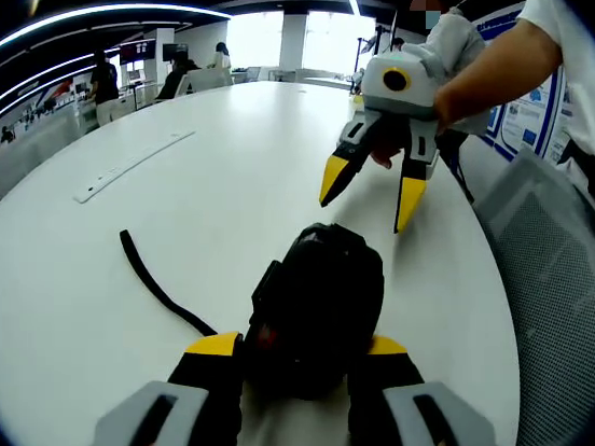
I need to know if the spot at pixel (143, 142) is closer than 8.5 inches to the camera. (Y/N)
N
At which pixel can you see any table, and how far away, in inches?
(184, 217), 9 inches
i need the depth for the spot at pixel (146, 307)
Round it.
5 inches
